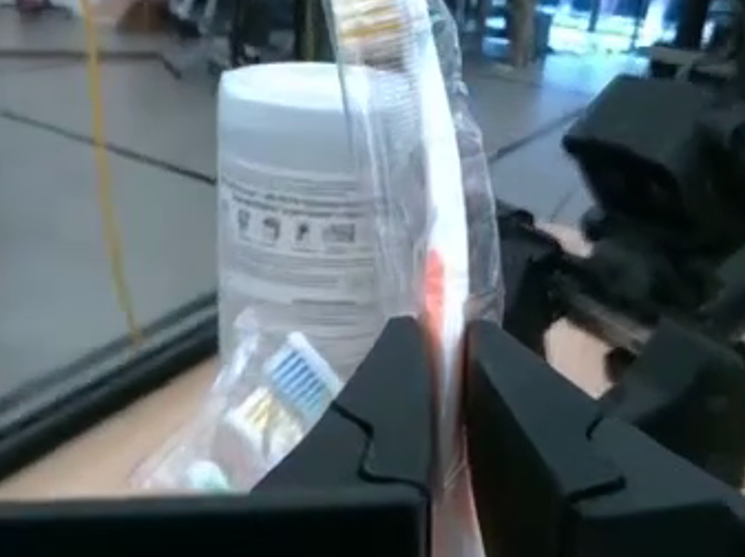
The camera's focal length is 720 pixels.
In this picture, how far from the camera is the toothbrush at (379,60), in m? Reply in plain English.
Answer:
The camera is separated from the toothbrush at (379,60) by 0.129m.
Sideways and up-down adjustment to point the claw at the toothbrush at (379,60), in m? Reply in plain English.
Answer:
The gripper is lined up with the toothbrush at (379,60) once it moves 0.010m left and 0.038m up.
